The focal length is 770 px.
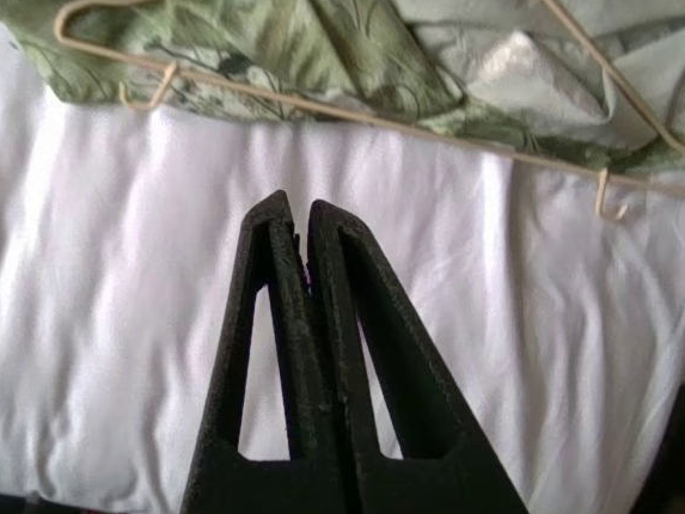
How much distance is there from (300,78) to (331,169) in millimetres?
70

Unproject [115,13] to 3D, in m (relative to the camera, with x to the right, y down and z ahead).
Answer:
(-0.125, -0.133, 0.409)

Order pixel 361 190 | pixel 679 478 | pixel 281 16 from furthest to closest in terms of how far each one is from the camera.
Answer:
pixel 679 478 > pixel 361 190 > pixel 281 16

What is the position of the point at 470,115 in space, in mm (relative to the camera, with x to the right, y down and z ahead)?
(70, -80, 447)

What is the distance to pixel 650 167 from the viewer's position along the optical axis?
20.56 inches

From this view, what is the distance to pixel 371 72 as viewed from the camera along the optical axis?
0.432 meters

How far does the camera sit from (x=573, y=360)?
55.6 centimetres

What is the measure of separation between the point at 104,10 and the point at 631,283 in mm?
386

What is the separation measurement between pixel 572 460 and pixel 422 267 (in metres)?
0.195

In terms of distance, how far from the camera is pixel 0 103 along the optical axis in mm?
430

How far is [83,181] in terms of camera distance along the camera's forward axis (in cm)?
45.3

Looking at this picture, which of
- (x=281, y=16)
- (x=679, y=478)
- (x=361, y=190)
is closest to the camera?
(x=281, y=16)

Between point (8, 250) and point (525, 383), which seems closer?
point (8, 250)

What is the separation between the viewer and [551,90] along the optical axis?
1.465 ft

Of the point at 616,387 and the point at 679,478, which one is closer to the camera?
the point at 616,387

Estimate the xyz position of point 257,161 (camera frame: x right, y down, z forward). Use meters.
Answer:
(-0.053, -0.058, 0.470)

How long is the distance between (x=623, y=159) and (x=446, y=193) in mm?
113

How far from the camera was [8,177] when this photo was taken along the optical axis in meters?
0.444

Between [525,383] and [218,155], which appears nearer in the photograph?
[218,155]

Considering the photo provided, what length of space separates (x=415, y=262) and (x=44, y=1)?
274 millimetres

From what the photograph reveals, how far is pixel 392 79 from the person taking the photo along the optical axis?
435mm

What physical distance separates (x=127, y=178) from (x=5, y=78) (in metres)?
0.091

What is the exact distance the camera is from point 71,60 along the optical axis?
1.375 ft
